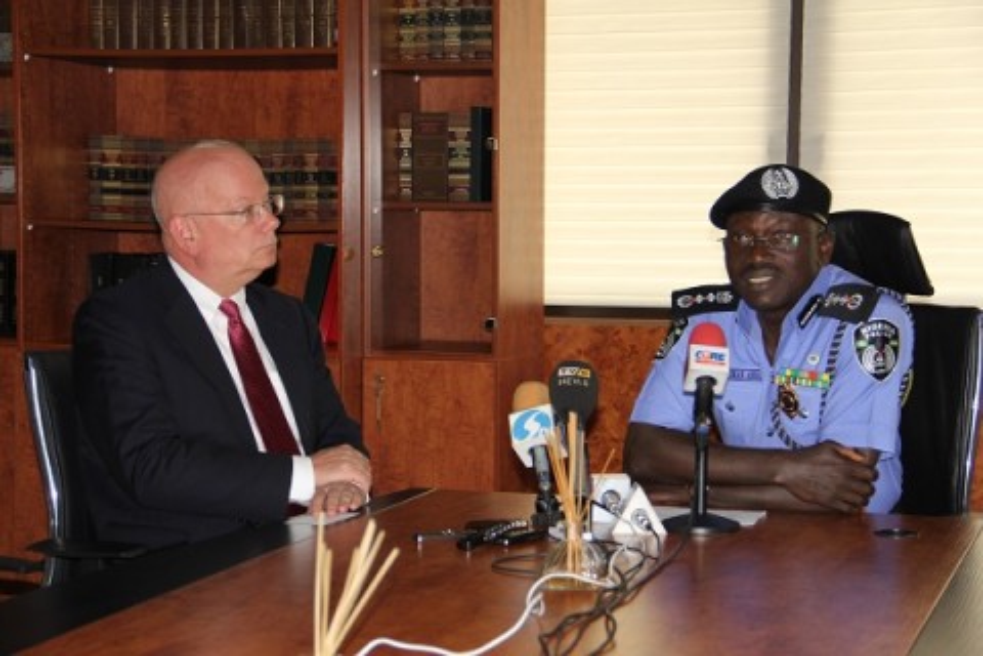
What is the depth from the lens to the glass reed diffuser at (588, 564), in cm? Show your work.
Opposite edges: (543, 565), (607, 565)
True size parallel to the image plane ≈ 9.4 cm
Size in the image = 607 - 543 = 64 px
Focal length ≈ 1600 px
Distance = focal length · true size / size in the image = 1600 · 9.4 / 64 = 235.0 cm
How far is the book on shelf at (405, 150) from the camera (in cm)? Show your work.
Opposite edges: (404, 112), (404, 199)
True size parallel to the image plane ≈ 27.9 cm
Size in the image = 199 - 112 = 87 px
Distance = focal length · true size / size in the image = 1600 · 27.9 / 87 = 513.1 cm
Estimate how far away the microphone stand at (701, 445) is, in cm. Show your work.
Opposite edges: (697, 378), (723, 532)
True size parallel to the image plane ≈ 26.7 cm
Size in the image = √((723 - 697)² + (532 - 378)²) = 156 px
Distance = focal length · true size / size in the image = 1600 · 26.7 / 156 = 273.8 cm
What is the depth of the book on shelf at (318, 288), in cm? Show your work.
Opposite edges: (332, 243), (315, 321)
True size parallel to the image plane ≈ 25.1 cm
Size in the image = √((332 - 315)² + (321 - 243)²) = 80 px
Distance = focal length · true size / size in the image = 1600 · 25.1 / 80 = 502.0 cm
